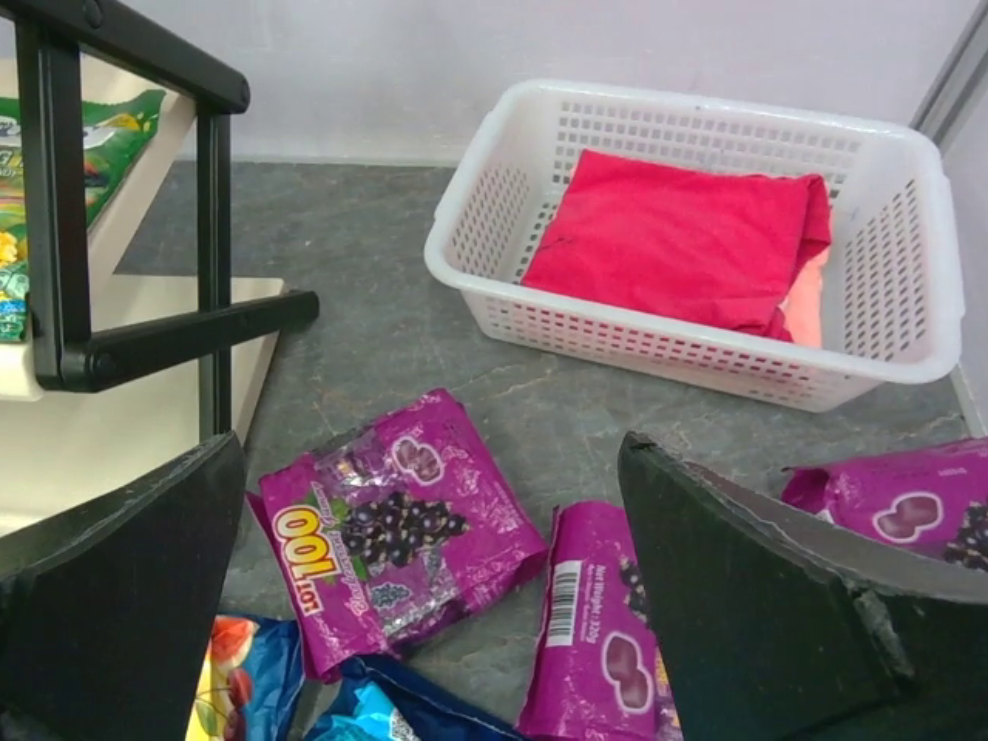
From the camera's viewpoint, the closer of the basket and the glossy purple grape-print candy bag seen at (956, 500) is the glossy purple grape-print candy bag.
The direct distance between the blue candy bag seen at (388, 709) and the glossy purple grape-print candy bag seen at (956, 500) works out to 34.2 cm.
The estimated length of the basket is 35.4 cm.
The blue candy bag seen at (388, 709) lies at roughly 35.7 cm from the camera.
